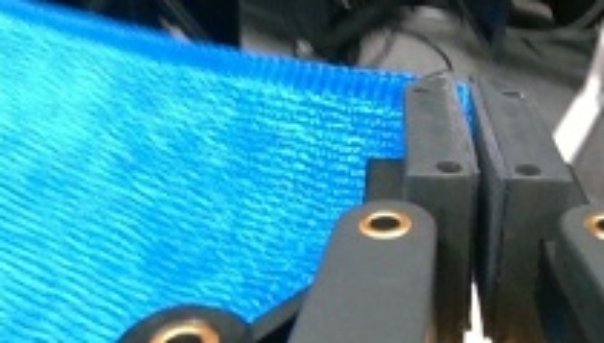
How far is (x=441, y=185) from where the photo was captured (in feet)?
0.26

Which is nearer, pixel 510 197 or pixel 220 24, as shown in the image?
pixel 510 197

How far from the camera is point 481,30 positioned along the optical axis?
1.54m

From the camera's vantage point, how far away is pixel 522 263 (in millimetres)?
79

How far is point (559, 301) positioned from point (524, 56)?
1761 mm

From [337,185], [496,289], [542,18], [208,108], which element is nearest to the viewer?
[496,289]

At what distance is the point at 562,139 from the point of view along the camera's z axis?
138.0cm

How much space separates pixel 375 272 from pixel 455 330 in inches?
1.01

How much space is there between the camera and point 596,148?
54.69 inches

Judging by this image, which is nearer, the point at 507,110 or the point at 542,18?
the point at 507,110

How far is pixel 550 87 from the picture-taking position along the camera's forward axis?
1.58 metres

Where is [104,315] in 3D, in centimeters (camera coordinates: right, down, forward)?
(-4.6, 3.4, 16.4)

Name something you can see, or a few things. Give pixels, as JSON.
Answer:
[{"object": "cloth", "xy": [18, 237]}]

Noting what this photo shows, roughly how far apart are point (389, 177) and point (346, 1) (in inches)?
64.72

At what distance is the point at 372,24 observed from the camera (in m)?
1.75

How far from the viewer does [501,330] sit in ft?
0.27

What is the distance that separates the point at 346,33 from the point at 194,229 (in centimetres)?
153.5

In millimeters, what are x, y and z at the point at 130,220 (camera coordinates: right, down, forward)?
(-45, 13, 181)
